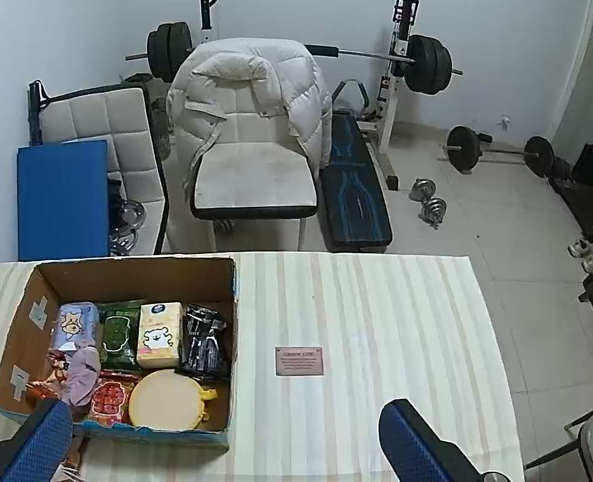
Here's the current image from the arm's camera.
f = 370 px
### Is the point at column 179, row 8 in front of the point at column 523, row 390, as seen from the camera? (Y/N)
N

### Check which of the point at column 317, row 297 and the point at column 338, row 132 is farther from the camera.
The point at column 338, row 132

### Give me the depth of the point at column 153, row 252. In m, please. No need to be exact.
1.0m

### Which is farther out, the point at column 192, row 465 or the point at column 475, row 91?
The point at column 475, row 91

